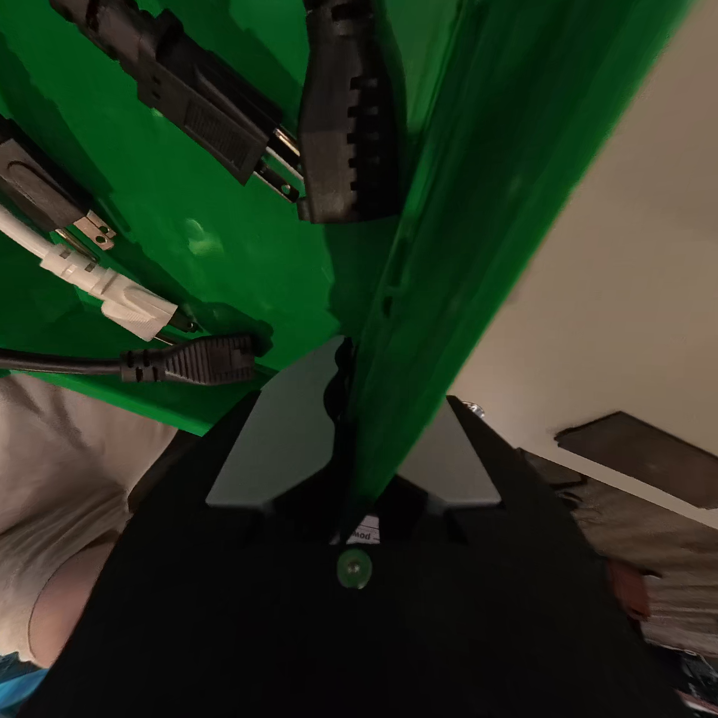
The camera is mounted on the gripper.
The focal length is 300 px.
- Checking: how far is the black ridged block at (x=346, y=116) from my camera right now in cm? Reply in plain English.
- That's 8.1 centimeters.
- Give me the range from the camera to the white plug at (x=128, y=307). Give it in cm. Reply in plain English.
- It's roughly 15.1 centimeters from the lens.
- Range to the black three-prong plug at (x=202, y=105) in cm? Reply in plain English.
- Around 8.8 centimeters.
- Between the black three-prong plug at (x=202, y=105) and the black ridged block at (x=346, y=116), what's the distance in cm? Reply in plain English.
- Straight line: 4.4 centimeters.
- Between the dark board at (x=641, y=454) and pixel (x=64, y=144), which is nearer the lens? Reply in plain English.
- The closer one is pixel (x=64, y=144).
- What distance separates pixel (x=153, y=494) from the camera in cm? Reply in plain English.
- Close to 6.6 centimeters.
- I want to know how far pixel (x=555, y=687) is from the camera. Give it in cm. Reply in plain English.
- Roughly 3.9 centimeters.
